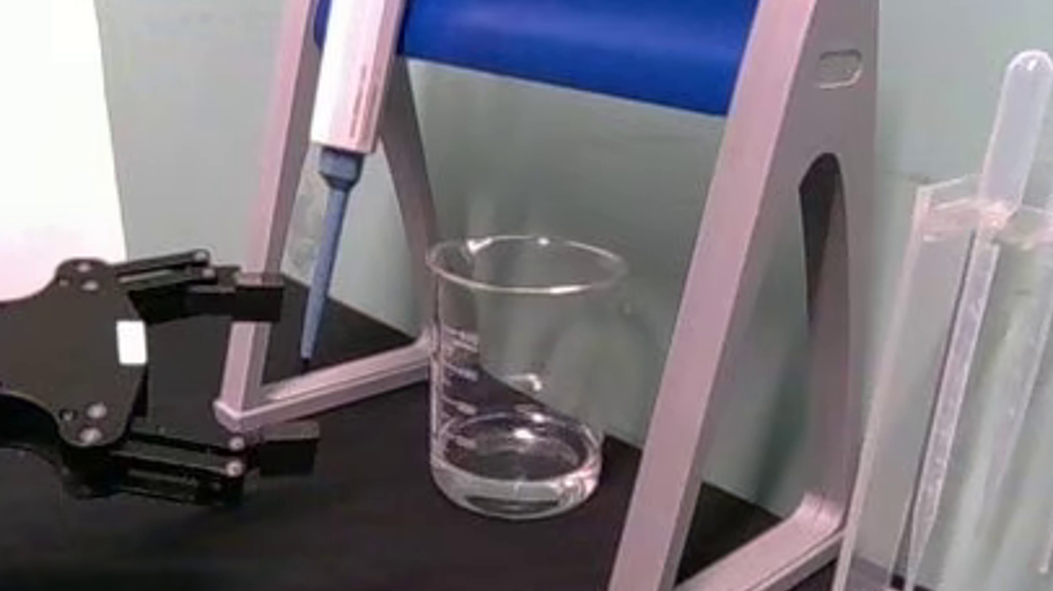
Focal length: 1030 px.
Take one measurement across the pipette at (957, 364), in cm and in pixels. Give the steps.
Actual size ~ 19.1 cm
Edge pixels: (908, 562), (1035, 52)
Size in the image = sqrt((1035 - 908)**2 + (562 - 52)**2) = 526 px
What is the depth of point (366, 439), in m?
0.555
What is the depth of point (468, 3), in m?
0.429
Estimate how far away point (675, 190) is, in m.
0.506
